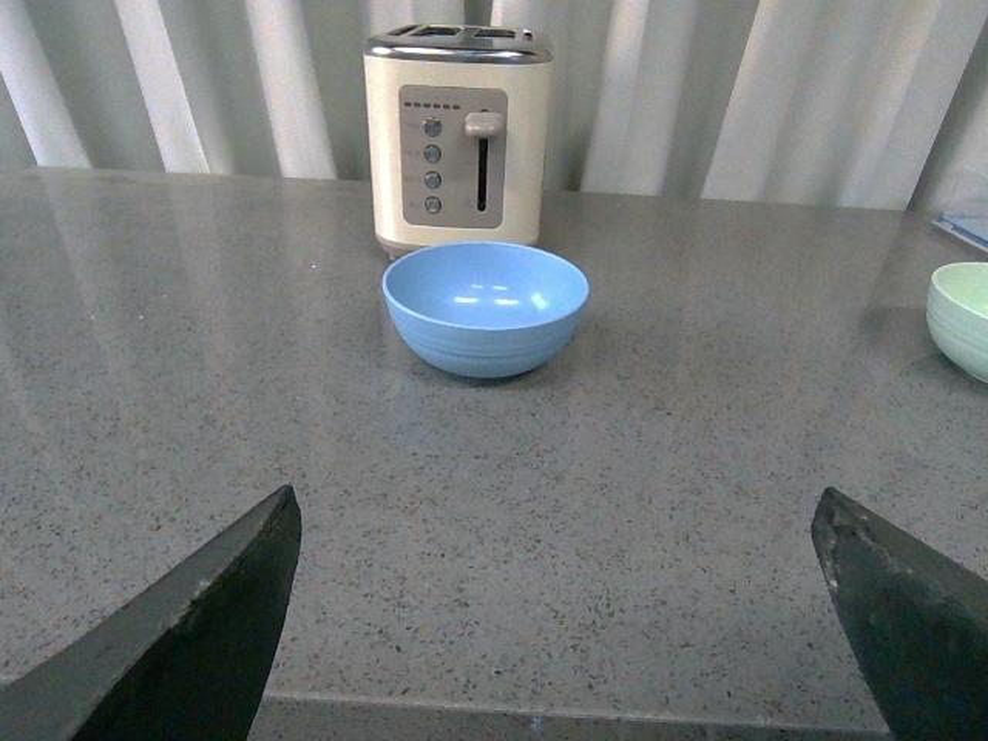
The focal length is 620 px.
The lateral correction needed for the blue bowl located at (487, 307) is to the left.
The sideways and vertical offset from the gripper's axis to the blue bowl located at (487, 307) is 1.3 centimeters to the left and 11.5 centimeters down.
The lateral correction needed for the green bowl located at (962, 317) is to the right.
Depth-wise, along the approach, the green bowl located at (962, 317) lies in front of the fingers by 28.7 centimeters.
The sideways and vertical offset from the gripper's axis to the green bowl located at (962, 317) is 29.7 centimeters to the right and 9.4 centimeters down.
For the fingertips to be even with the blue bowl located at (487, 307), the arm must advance 34.8 centimeters.
